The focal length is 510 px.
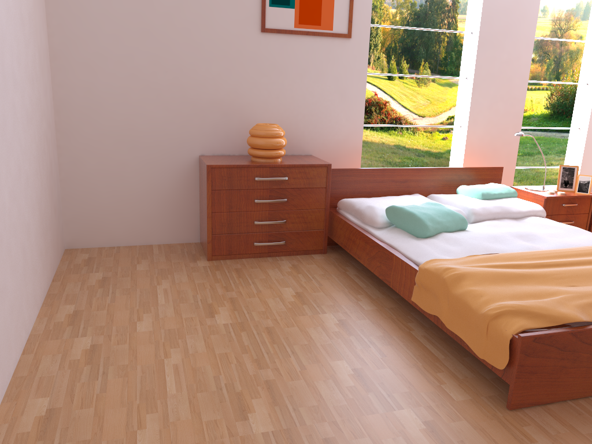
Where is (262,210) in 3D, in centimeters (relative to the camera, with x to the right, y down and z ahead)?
(-22, -8, 330)

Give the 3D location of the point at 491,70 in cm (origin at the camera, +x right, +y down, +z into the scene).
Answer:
(151, -118, 397)

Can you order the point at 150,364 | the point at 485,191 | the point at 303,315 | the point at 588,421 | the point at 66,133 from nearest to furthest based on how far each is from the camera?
the point at 588,421, the point at 150,364, the point at 303,315, the point at 66,133, the point at 485,191

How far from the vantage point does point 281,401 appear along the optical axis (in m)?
1.86

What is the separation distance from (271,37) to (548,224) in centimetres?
217

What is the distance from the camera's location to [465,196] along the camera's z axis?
3619 millimetres

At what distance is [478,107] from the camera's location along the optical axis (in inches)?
159

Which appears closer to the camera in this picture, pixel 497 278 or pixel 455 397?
pixel 455 397

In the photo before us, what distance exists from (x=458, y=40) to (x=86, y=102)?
14.4ft

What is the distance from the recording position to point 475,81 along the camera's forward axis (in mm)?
3958

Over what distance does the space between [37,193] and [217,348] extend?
4.03 ft

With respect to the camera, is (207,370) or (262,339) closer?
(207,370)

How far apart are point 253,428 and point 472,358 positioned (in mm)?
1035

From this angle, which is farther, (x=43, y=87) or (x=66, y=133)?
(x=66, y=133)

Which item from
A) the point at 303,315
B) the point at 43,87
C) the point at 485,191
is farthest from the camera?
the point at 485,191

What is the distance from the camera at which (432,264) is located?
239cm

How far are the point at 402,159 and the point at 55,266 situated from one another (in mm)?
4329

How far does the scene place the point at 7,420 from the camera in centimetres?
170

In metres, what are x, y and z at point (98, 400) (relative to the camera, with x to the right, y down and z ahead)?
(-0.70, 0.64, 1.82)

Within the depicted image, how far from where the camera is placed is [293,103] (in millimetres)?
3595

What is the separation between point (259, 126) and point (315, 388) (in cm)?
186

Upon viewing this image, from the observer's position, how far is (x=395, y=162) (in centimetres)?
623

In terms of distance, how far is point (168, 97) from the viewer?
3.35 metres
